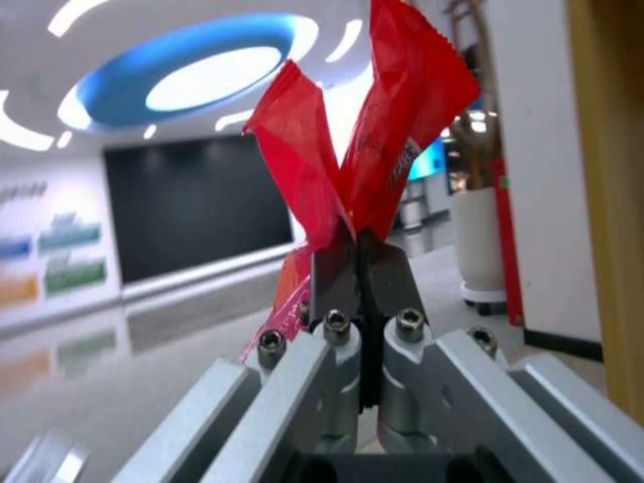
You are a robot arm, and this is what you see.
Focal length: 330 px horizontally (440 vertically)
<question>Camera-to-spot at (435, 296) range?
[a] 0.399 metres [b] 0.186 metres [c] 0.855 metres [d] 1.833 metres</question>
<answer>d</answer>
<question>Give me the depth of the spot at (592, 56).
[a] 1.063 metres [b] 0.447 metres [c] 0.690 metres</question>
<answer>b</answer>
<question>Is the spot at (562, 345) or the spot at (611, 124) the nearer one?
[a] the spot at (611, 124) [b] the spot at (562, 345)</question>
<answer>a</answer>
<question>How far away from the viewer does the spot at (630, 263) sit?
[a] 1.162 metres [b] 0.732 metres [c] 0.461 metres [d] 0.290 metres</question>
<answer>c</answer>
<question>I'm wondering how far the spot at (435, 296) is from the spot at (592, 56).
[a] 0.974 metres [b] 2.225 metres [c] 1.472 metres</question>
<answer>c</answer>
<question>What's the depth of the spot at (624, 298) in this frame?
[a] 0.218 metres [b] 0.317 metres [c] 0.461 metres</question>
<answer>c</answer>
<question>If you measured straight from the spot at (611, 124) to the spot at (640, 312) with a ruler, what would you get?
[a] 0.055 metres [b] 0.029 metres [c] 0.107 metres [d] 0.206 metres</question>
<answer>d</answer>
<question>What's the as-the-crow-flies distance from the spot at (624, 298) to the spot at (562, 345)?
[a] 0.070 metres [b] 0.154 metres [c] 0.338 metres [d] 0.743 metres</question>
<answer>d</answer>
